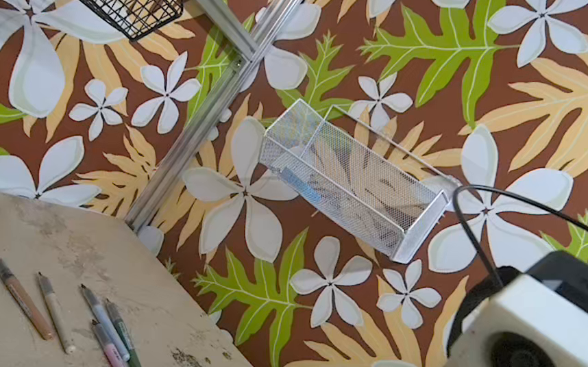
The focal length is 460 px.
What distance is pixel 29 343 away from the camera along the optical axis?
0.421 metres

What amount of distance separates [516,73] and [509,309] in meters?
0.706

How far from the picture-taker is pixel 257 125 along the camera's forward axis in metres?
0.896

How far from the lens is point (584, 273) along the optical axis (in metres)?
0.141

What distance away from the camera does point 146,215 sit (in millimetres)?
920

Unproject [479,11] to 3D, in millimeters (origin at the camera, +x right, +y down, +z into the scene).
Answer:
(293, -249, 789)

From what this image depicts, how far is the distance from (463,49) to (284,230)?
403mm

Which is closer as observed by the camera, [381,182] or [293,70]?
[381,182]

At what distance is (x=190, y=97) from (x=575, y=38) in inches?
24.57

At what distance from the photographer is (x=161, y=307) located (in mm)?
671

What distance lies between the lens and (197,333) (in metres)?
0.681

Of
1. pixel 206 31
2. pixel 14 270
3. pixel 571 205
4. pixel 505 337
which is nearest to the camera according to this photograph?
pixel 505 337

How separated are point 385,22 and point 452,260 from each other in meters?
0.399

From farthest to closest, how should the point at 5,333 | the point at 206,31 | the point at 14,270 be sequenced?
the point at 206,31 → the point at 14,270 → the point at 5,333

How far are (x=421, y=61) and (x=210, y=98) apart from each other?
15.33 inches

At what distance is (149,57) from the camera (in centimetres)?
75.2

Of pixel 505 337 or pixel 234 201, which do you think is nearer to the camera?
pixel 505 337

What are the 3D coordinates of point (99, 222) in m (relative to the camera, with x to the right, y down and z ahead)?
(-0.332, 0.066, 0.774)

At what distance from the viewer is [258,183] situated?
86.9 centimetres

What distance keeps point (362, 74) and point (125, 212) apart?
51.4 cm

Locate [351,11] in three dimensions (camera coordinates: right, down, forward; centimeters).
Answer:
(10.1, -27.7, 87.3)

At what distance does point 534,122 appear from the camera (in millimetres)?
720

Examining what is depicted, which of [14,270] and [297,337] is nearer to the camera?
[14,270]
